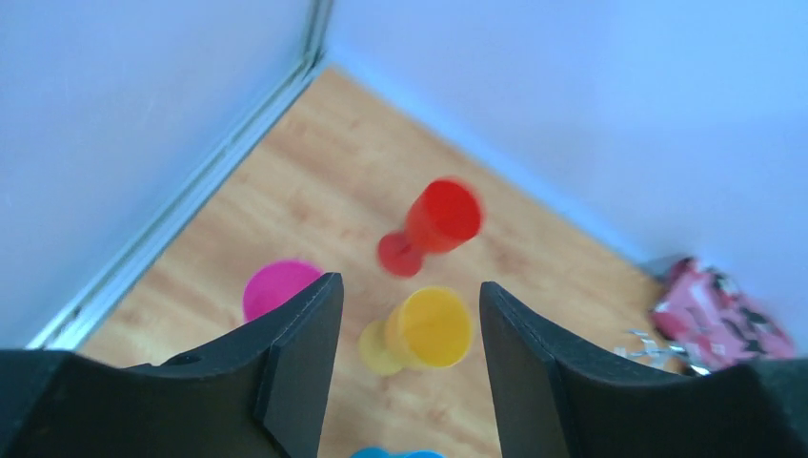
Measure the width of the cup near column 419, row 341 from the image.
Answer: 7 centimeters
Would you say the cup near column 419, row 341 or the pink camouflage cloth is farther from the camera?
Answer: the pink camouflage cloth
